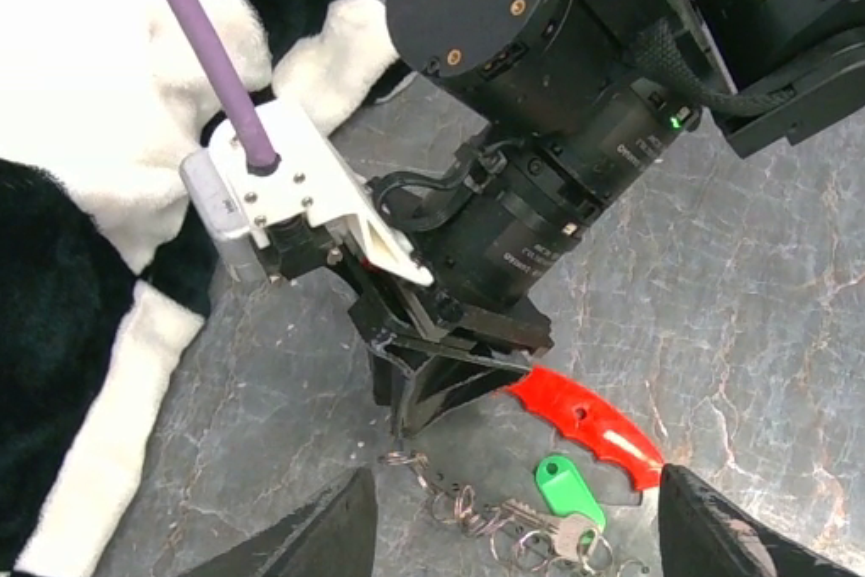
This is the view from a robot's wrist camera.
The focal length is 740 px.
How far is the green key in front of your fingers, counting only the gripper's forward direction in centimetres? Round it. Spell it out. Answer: Thirteen centimetres.
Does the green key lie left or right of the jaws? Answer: Right.
